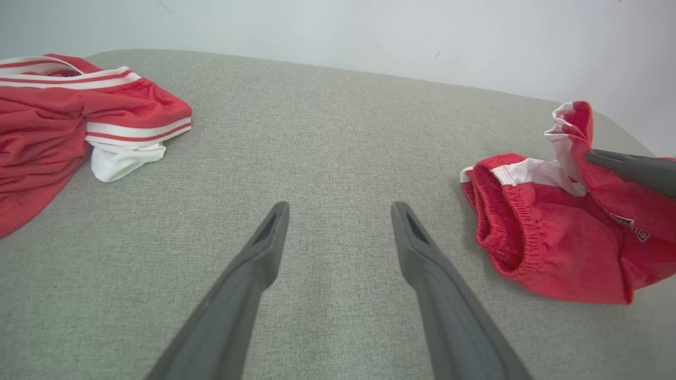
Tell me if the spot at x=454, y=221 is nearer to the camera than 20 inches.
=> yes
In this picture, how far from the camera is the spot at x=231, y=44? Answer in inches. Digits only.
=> 20.7
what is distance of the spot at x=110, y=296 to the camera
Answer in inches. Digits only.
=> 6.4
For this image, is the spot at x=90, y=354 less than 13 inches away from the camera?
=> yes
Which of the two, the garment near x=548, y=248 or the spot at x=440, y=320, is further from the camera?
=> garment near x=548, y=248
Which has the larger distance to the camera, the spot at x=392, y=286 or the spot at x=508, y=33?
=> spot at x=508, y=33
